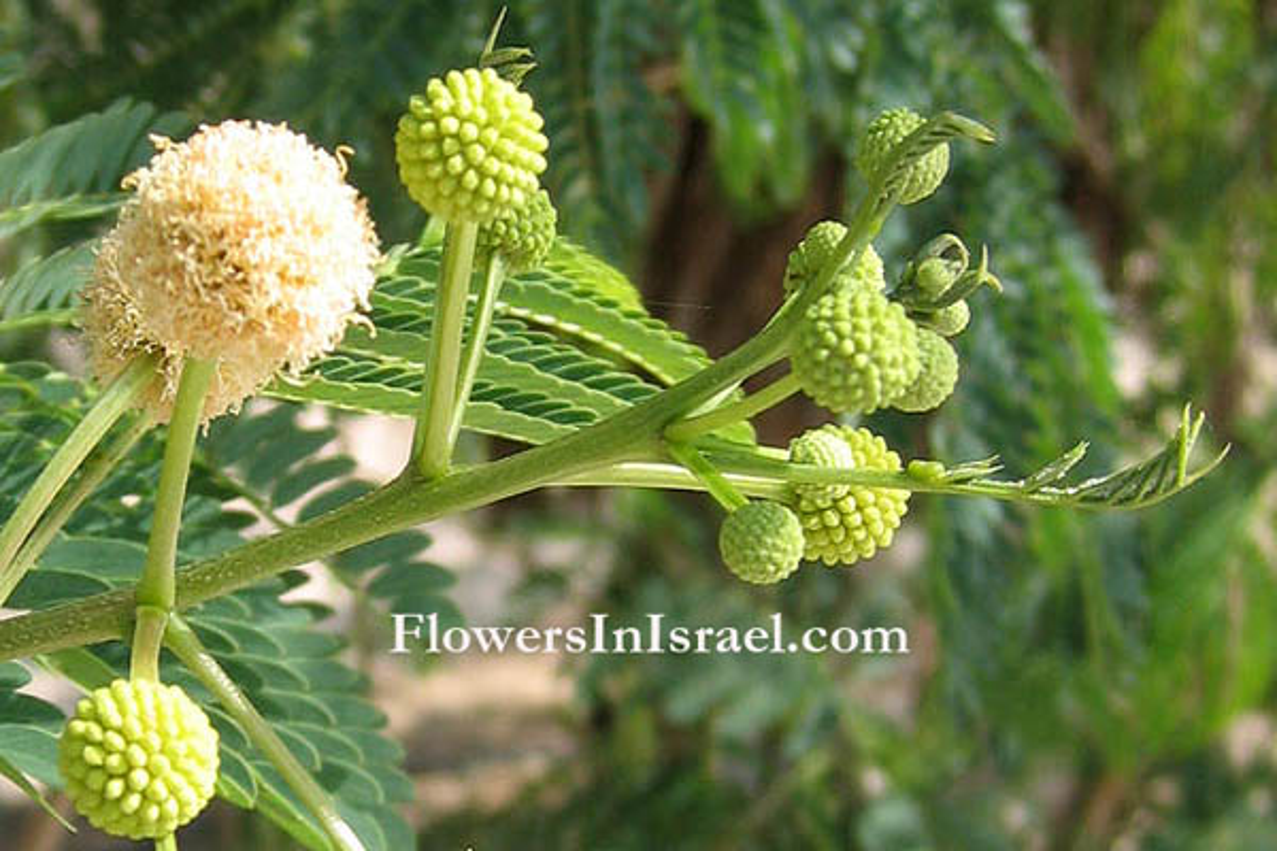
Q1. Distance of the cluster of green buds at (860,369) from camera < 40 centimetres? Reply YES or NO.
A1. YES

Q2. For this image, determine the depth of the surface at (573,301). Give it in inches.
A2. Roughly 10.7 inches from the viewpoint.

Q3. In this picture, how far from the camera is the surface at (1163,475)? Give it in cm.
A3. Around 20.5 centimetres.

